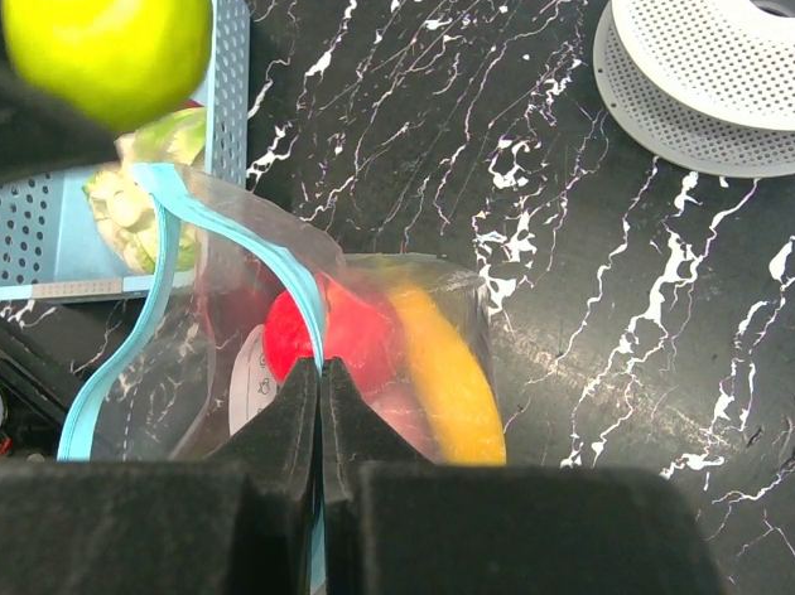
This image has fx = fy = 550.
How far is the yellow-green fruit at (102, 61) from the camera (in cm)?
17.9
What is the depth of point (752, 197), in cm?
36.0
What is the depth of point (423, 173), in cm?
42.9
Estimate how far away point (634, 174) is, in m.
0.38
